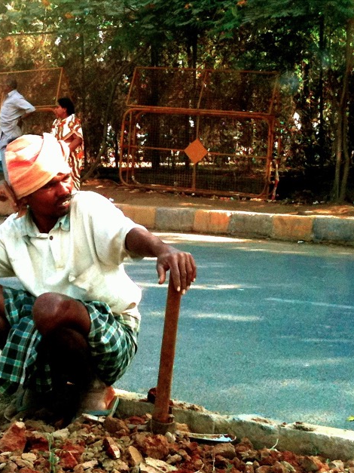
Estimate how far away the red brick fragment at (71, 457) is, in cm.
297.5
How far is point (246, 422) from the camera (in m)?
3.309
